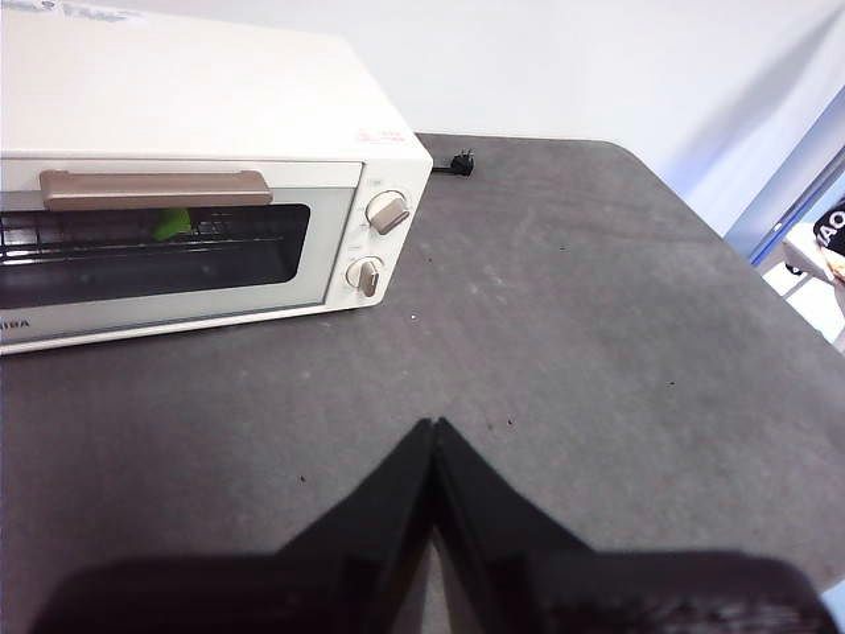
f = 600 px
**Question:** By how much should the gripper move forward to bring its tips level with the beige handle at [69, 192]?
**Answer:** about 252mm

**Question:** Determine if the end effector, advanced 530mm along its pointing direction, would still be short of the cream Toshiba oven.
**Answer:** no

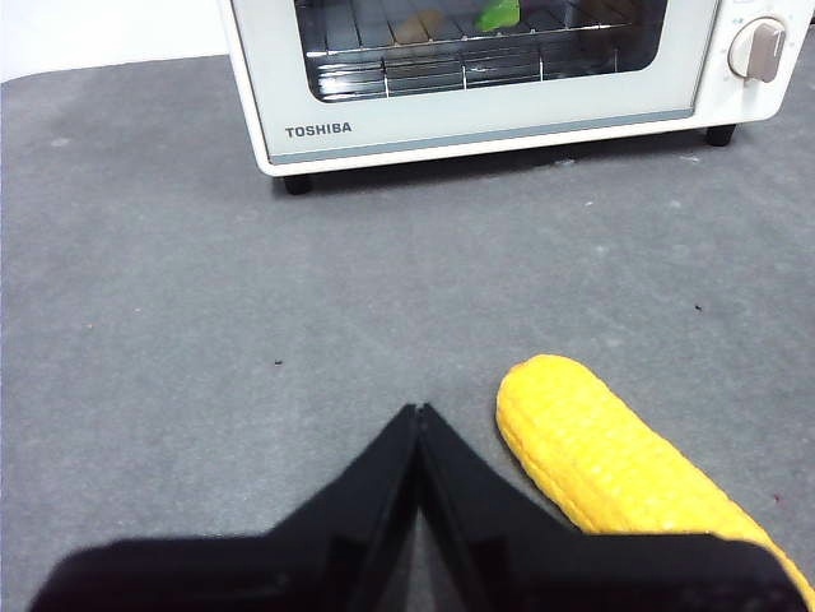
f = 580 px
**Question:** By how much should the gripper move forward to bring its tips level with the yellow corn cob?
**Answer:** about 49mm

